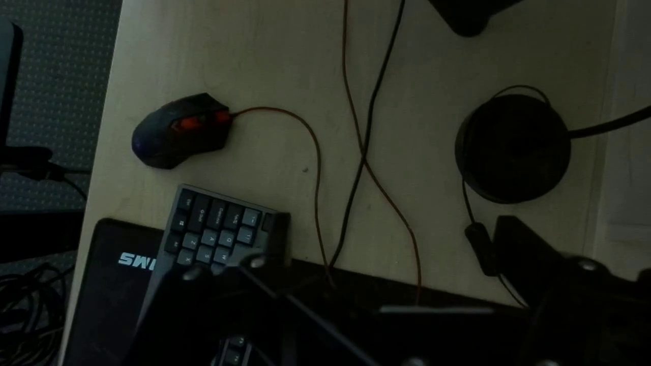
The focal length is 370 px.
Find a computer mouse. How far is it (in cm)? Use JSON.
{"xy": [181, 131], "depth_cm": 40.6}
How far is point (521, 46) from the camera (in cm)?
43.1
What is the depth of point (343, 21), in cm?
43.7
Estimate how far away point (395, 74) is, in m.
0.432
